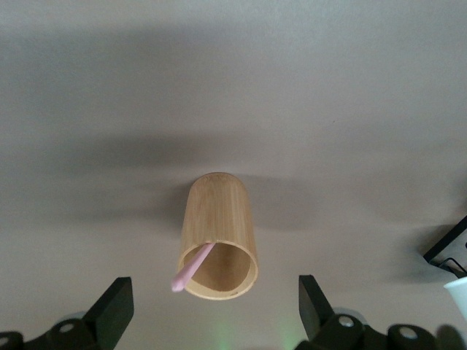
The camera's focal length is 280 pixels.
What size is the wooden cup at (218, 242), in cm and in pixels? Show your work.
True size: about 14.6 cm
Endpoints: (218, 173), (218, 299)
Apparent size = 299 - 173 = 126 px
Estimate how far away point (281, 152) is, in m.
0.346
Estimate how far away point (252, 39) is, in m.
0.282
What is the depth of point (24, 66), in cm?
28.9
